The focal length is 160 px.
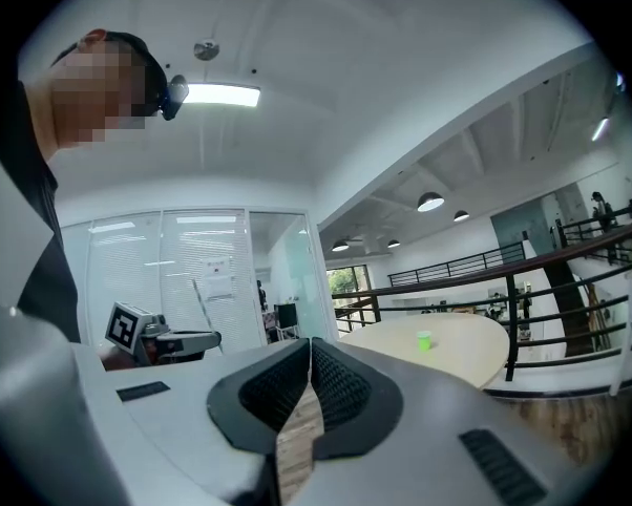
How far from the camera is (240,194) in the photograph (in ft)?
6.84

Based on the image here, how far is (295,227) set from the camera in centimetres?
267.3

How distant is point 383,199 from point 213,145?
15.305 ft

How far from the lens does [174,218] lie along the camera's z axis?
1.58 meters

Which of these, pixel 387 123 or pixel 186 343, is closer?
pixel 186 343

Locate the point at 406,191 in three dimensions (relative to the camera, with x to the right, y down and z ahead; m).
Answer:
(2.950, -2.004, 4.602)

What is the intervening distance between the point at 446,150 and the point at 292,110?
3.88 metres

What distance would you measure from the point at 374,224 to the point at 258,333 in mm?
6098

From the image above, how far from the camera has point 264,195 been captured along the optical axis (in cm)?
224.0

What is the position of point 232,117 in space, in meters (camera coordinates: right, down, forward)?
(-1.167, -1.933, 1.689)

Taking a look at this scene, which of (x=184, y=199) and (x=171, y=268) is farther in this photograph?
(x=184, y=199)

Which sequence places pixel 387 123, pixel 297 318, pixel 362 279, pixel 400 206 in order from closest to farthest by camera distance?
pixel 387 123 → pixel 297 318 → pixel 400 206 → pixel 362 279

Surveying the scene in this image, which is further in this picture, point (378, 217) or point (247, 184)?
point (378, 217)

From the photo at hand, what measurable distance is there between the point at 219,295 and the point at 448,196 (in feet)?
25.13

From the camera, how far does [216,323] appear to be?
1527mm

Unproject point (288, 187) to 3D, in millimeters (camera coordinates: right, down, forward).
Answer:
(-451, -1073, 2465)

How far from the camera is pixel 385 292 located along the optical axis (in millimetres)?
1636

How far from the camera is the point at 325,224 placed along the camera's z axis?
2.60 m

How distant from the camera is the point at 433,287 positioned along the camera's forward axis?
119.2cm

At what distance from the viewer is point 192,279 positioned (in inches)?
60.24

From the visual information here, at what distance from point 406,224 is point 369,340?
7.22m

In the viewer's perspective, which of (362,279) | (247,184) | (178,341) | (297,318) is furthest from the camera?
(362,279)

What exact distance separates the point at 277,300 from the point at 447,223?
680.4cm
